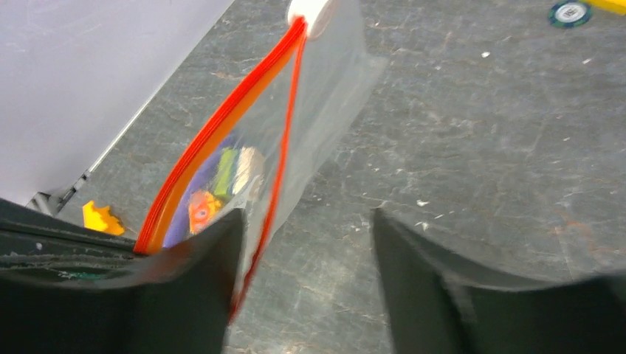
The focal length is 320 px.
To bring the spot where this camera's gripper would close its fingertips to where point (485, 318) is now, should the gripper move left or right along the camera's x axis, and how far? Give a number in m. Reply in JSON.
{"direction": "right", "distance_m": 0.031}

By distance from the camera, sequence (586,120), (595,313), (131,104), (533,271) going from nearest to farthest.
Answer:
(595,313) → (533,271) → (586,120) → (131,104)

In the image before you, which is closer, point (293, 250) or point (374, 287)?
point (374, 287)

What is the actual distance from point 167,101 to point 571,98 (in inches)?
22.71

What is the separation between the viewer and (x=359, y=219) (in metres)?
0.363

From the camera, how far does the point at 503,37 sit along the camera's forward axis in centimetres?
38.4

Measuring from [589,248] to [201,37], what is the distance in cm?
64.6

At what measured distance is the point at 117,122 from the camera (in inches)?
24.30

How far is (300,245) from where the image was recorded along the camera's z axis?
0.376 m

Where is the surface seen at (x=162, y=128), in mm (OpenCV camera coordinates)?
(-252, -84, 539)

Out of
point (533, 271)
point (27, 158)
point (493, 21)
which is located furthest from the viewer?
point (27, 158)

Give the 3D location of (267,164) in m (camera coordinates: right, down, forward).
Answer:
(-0.059, -0.018, 0.431)

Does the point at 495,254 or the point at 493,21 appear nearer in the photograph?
the point at 495,254

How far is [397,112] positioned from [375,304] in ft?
0.742

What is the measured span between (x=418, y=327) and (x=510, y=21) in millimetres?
439

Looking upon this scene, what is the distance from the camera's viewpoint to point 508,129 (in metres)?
0.342

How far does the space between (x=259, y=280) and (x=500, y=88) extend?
1.169ft

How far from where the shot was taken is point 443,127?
0.368m

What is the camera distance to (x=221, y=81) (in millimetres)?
532

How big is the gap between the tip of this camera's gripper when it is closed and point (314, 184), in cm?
25.0

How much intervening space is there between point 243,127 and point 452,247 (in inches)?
12.72

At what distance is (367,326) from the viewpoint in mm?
319

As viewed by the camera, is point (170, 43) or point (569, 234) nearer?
point (569, 234)

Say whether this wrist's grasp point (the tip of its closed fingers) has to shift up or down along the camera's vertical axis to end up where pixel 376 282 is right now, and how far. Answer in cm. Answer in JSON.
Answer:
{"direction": "down", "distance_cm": 9.2}

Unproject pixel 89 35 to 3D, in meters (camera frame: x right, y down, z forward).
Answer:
(-0.372, -0.239, 0.530)

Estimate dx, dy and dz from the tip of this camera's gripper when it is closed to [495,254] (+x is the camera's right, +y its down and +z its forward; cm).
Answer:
(17.8, 5.6, 15.4)

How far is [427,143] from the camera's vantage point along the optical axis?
36.8cm
